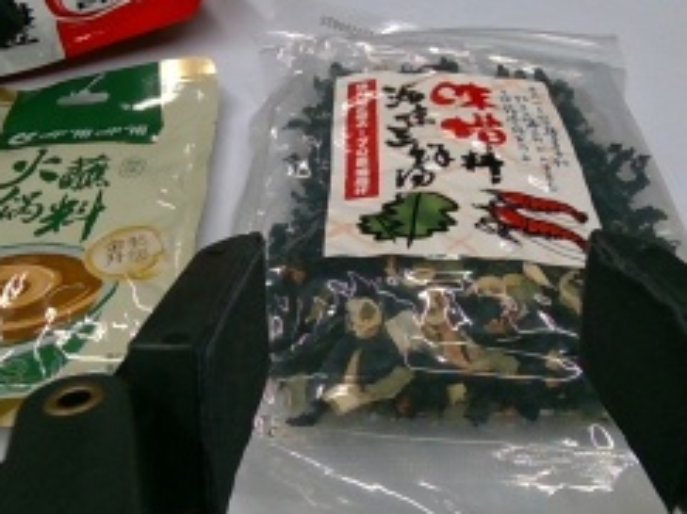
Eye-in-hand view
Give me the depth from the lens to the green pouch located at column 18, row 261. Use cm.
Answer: 22.4 cm
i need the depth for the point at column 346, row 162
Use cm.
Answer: 24.6 cm
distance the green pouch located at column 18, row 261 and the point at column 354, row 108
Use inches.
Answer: 5.7 in
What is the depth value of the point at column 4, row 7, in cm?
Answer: 28.7 cm
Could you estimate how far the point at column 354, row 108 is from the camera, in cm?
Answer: 26.8 cm
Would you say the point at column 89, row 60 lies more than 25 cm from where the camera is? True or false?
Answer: True
